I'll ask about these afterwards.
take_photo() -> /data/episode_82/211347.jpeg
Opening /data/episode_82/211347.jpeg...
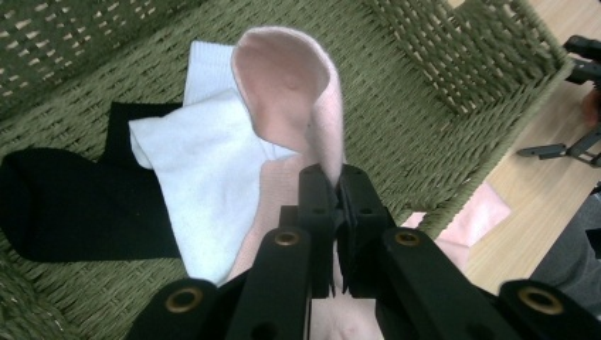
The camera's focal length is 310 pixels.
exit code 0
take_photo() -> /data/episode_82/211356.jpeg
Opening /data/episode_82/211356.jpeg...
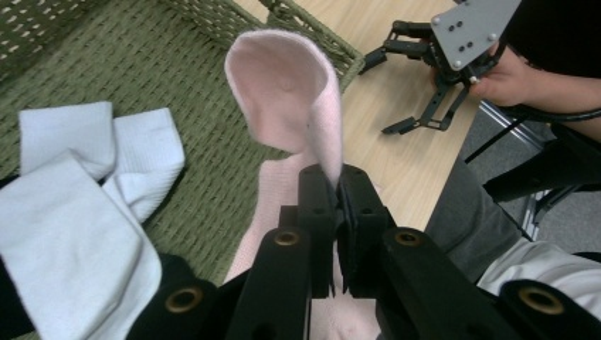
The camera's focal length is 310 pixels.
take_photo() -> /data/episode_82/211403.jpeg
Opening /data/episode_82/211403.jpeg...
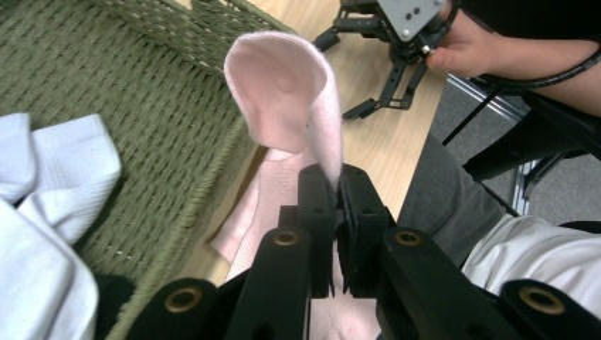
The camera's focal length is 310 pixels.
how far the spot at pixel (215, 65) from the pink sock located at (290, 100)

18.7 cm

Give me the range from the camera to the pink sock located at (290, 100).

14.0 cm

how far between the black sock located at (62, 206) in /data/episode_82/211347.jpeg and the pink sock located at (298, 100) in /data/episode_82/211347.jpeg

18.9 cm

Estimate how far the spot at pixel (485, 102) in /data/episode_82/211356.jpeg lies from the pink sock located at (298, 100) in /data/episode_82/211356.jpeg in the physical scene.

143.6 cm

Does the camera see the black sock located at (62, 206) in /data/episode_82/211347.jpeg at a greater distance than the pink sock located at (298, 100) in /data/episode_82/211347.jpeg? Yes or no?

yes

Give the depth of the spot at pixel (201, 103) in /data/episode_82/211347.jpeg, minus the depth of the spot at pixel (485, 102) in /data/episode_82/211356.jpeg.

-107.5 cm

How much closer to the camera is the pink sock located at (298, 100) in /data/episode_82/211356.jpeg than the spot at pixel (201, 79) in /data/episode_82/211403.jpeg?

16.9 cm

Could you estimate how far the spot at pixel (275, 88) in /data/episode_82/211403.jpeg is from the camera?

13.7 cm

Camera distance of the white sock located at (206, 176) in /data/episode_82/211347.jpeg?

22.7 cm

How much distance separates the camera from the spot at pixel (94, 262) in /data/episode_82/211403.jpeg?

24.5 cm

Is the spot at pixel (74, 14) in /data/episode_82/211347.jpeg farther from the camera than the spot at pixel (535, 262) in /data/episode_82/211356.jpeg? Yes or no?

no

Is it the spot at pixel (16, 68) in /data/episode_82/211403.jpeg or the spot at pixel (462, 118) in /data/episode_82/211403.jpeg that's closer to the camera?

the spot at pixel (16, 68) in /data/episode_82/211403.jpeg

